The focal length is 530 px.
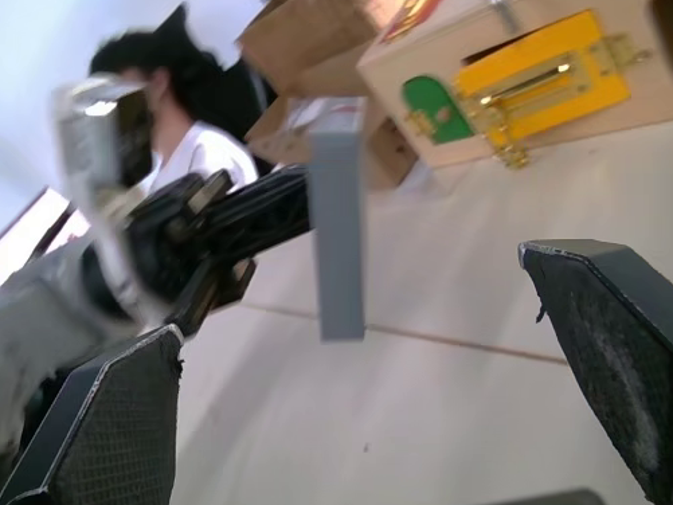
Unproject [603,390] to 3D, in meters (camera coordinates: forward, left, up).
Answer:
(0.079, -0.040, -0.020)

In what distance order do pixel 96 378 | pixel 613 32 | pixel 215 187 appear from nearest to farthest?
1. pixel 96 378
2. pixel 215 187
3. pixel 613 32

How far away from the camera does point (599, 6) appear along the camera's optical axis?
39.1 cm

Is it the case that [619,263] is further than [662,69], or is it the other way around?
[662,69]

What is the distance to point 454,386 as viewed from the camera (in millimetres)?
325

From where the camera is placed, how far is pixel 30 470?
61mm

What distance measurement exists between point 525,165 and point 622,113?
8.1 cm

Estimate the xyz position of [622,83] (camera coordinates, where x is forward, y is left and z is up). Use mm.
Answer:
(418, -219, 129)

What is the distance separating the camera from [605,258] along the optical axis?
3.08 inches

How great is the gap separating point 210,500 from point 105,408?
1.007 ft

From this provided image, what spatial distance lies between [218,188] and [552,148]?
0.335 m

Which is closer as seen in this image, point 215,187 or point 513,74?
point 215,187

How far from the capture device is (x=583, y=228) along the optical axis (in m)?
0.376

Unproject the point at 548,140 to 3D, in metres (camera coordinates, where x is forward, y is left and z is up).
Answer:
(0.473, -0.185, 0.098)

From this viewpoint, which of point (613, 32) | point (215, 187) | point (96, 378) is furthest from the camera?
point (613, 32)

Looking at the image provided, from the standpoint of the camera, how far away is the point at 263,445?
361 mm

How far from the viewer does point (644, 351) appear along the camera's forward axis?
0.066 meters

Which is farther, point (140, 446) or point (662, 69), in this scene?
point (662, 69)

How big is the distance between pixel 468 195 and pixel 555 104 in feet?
0.330

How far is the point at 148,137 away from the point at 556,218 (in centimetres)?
29.5

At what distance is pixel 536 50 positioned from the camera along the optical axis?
0.419 m

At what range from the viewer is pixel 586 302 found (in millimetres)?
80

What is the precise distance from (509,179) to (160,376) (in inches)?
16.68
